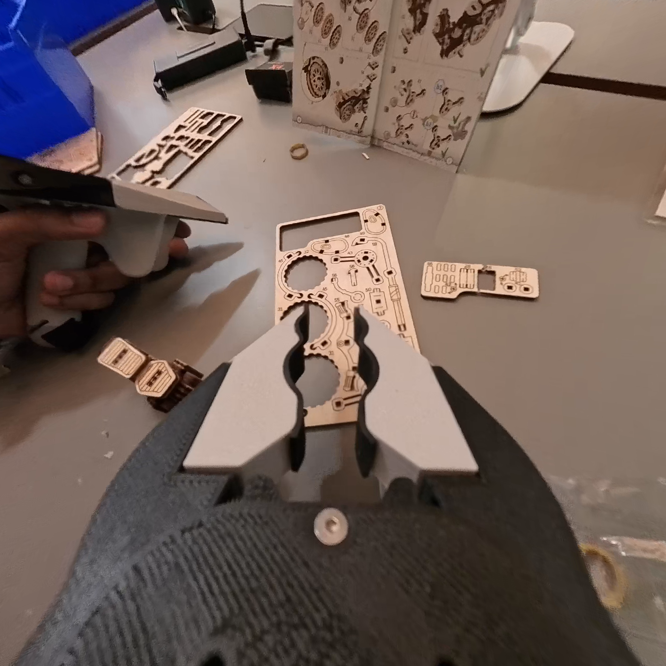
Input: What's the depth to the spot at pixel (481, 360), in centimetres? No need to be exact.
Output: Close to 16 cm.
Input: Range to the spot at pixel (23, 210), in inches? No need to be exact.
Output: Its depth is about 6 in.
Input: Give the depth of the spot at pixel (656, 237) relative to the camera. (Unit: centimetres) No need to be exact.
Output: It's about 17 cm away.
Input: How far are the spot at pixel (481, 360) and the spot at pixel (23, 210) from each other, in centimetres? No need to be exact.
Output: Estimated: 28 cm.
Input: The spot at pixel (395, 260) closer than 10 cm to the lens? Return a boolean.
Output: False
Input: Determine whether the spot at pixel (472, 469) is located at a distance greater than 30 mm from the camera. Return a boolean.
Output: True
